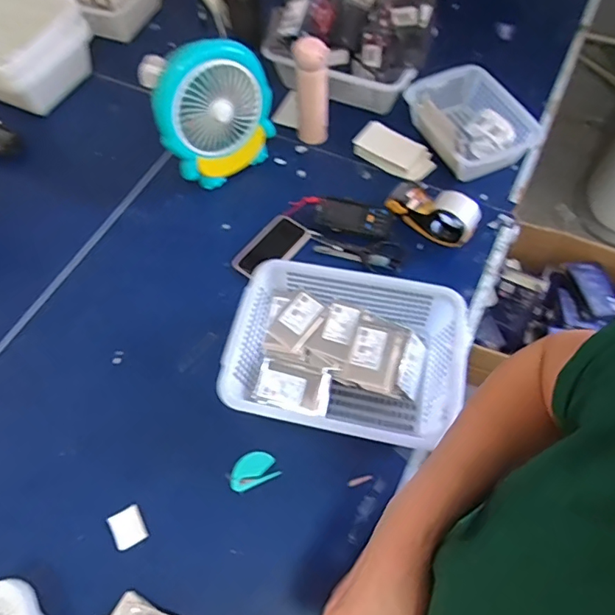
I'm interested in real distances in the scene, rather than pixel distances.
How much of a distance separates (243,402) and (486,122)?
0.80m

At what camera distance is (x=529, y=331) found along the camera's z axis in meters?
1.19

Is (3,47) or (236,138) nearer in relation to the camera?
(236,138)

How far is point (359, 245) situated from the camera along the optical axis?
0.96 meters

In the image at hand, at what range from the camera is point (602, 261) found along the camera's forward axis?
3.866ft

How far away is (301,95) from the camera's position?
1063mm

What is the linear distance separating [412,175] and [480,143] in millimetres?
171

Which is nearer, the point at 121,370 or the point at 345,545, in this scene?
the point at 345,545

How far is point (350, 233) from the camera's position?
3.185ft

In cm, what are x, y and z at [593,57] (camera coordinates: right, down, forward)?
(113.3, -99.4, 193.7)

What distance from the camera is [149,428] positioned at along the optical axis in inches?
32.43

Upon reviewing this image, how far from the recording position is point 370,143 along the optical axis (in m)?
1.07

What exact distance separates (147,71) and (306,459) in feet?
3.33

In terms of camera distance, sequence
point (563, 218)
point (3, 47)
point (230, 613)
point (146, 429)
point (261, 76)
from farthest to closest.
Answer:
point (563, 218) > point (3, 47) > point (261, 76) > point (146, 429) > point (230, 613)

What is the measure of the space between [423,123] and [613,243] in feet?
4.48

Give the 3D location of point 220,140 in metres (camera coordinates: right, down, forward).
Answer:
(-0.179, -0.344, 0.999)

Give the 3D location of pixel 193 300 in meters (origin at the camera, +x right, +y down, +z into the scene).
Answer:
(-0.225, -0.015, 0.962)

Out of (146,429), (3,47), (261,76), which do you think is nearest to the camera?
(146,429)

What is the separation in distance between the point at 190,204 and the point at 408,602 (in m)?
0.88

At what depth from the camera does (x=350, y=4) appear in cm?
107.0

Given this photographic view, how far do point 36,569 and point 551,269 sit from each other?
1223 millimetres

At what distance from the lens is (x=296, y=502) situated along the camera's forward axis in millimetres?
755

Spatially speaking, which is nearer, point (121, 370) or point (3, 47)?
point (121, 370)
